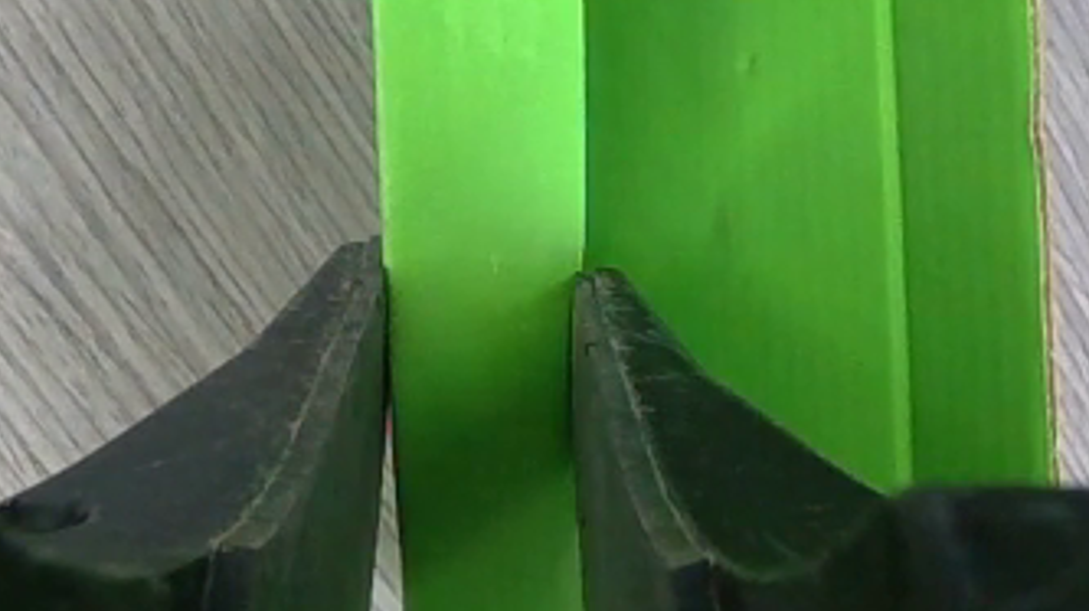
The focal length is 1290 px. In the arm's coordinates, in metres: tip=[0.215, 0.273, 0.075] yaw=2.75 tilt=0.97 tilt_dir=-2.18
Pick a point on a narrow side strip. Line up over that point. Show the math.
Narrow side strip: at (482, 4)
Where the gripper would land: (478, 287)
Offset right in the image: about -0.005 m
Offset up in the image: about 0.030 m
Image right, in the arm's axes = (cos(yaw), sin(yaw)) = (cos(2.75), sin(2.75)) = (-0.924, 0.382)
Image up, in the arm's axes = (-sin(yaw), cos(yaw)) = (-0.382, -0.924)
Move = offset right * image right + offset up * image up = -0.005 * (-0.924, 0.382) + 0.030 * (-0.382, -0.924) = (-0.007, -0.030) m
New position = tip + move = (0.215, 0.273) + (-0.007, -0.030) = (0.208, 0.243) m
Length of the move = sqrt((-0.007)^2 + (-0.030)^2) = 0.031 m
Lined up to begin with (within 0.02 m)? 0.031 >= 0.02, so no
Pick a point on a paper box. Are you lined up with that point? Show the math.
Paper box: at (793, 99)
Where the gripper would land: (478, 287)
Offset right in the image: about 0.042 m
Offset up in the image: about 0.024 m
Image right, in the arm's axes = (cos(yaw), sin(yaw)) = (cos(2.75), sin(2.75)) = (-0.924, 0.382)
Image up, in the arm's axes = (-sin(yaw), cos(yaw)) = (-0.382, -0.924)
Move = offset right * image right + offset up * image up = 0.042 * (-0.924, 0.382) + 0.024 * (-0.382, -0.924) = (-0.048, -0.006) m
New position = tip + move = (0.215, 0.273) + (-0.048, -0.006) = (0.167, 0.267) m
Length of the move = sqrt((-0.048)^2 + (-0.006)^2) = 0.048 m
Lined up (within 0.02 m)? 0.048 >= 0.02, so no
